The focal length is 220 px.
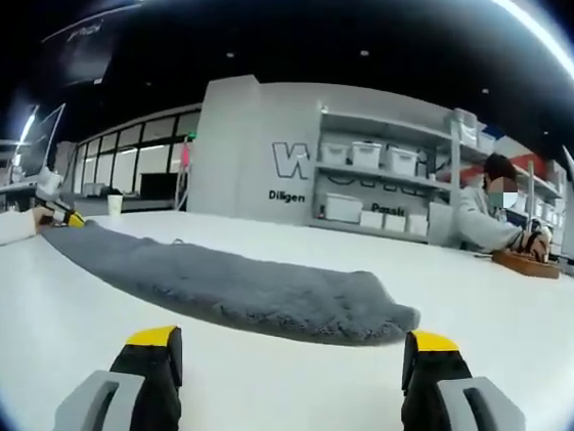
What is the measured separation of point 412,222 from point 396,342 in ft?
7.592

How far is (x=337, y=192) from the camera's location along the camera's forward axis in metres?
2.582

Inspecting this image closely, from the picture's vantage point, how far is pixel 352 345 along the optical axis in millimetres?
151

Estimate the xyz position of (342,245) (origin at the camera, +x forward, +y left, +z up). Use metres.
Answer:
(0.611, -0.161, -0.085)

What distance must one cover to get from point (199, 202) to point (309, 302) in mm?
2834

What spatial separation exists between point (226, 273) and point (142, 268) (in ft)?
0.368

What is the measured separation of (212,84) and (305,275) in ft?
10.889

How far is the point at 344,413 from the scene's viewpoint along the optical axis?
7.8 centimetres

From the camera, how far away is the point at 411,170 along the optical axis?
184.2 centimetres

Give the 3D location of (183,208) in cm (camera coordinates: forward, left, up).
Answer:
(280.2, 145.0, 12.2)

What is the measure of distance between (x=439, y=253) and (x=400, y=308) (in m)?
0.666

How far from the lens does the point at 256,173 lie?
275.7cm

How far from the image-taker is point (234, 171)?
2718 millimetres

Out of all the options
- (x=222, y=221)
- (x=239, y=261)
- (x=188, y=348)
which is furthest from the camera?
(x=222, y=221)

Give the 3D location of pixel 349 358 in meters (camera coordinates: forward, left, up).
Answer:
(0.133, -0.048, -0.107)

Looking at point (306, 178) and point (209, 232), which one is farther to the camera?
point (306, 178)

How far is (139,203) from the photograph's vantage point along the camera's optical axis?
214.1 cm

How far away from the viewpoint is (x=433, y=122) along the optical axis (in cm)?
229.8

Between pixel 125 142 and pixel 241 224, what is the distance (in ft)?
16.175

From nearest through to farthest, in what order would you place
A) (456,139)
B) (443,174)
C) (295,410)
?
(295,410), (456,139), (443,174)

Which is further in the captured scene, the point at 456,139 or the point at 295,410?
the point at 456,139

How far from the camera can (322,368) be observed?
0.399ft

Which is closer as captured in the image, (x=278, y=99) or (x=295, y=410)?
(x=295, y=410)
